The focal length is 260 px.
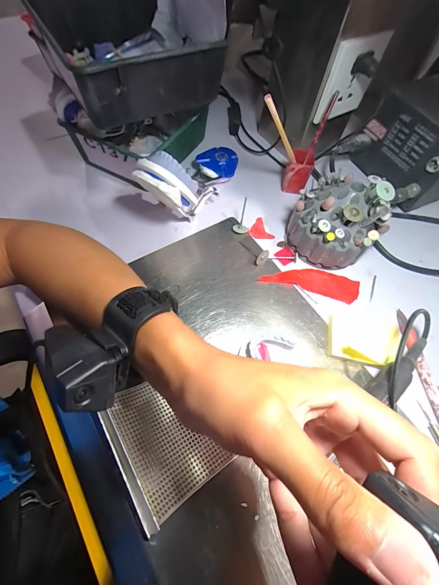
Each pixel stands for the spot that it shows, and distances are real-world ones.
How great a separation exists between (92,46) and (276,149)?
284mm

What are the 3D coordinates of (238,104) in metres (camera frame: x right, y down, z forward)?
(0.032, -0.330, 0.485)

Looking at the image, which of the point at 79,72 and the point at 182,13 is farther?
the point at 182,13

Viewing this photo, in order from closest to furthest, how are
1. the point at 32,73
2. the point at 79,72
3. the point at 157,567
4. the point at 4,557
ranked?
the point at 157,567, the point at 79,72, the point at 4,557, the point at 32,73

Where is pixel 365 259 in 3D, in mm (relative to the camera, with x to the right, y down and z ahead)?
(196, -42, 362)

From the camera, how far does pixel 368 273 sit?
0.35 m

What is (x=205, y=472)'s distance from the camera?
8.55 inches

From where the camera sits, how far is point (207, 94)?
0.34 metres

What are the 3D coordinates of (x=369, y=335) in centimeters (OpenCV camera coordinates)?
(17.0, 5.0, 30.2)

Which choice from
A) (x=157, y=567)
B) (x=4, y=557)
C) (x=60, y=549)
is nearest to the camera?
(x=157, y=567)

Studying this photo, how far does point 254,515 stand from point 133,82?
41.9cm

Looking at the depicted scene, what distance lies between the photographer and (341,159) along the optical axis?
0.46m

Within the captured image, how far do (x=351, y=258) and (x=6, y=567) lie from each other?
0.55 metres

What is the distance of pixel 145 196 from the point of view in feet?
1.30

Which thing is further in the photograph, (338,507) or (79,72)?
(79,72)

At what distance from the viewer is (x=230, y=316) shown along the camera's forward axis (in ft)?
1.01

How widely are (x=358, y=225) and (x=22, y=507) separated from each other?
0.55 m

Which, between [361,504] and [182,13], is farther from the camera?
[182,13]

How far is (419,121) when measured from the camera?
349 mm

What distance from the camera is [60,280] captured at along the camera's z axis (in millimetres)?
211

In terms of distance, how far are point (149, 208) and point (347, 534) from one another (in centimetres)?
39.1

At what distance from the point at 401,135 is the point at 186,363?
1.401 ft

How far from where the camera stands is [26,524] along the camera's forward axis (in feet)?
1.06
